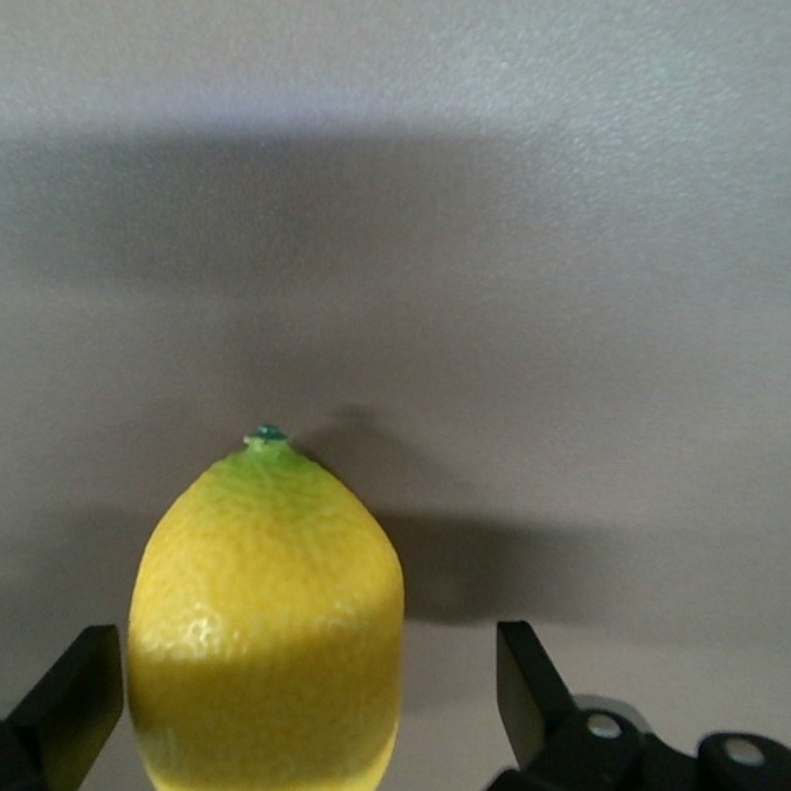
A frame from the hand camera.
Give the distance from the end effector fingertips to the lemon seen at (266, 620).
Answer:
Around 0.055 meters, I'd say.
